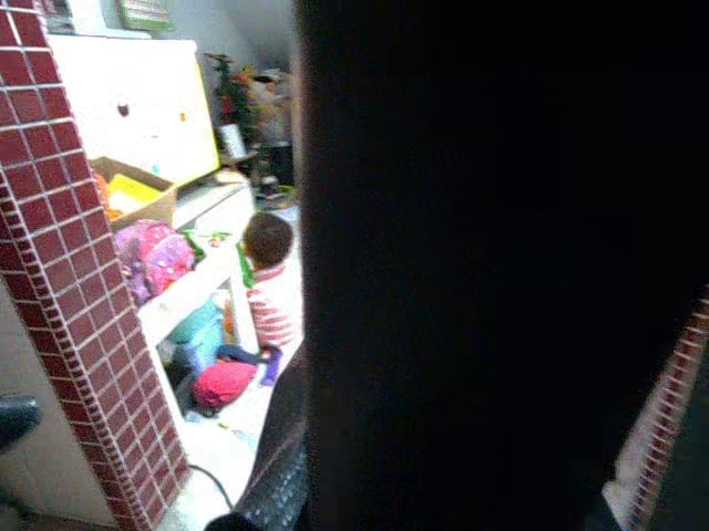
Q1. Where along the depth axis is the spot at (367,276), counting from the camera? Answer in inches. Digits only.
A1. 2.4

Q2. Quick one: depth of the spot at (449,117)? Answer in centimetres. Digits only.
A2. 5.7

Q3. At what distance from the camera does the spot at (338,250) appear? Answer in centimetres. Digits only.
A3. 6.1

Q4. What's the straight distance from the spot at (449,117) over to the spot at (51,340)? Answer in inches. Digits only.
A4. 32.5

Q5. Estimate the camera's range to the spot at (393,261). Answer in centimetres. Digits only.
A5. 6.1

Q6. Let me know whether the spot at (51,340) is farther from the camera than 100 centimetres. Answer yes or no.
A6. No.

